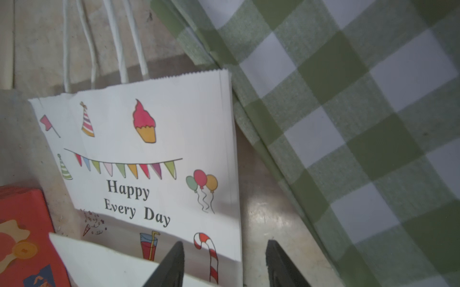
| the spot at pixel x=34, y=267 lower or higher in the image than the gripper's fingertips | Lower. |
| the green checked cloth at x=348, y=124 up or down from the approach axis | Up. |
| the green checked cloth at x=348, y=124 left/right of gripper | Right. |
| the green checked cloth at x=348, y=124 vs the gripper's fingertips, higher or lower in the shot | Higher. |
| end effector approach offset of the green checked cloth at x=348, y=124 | 18 millimeters. |
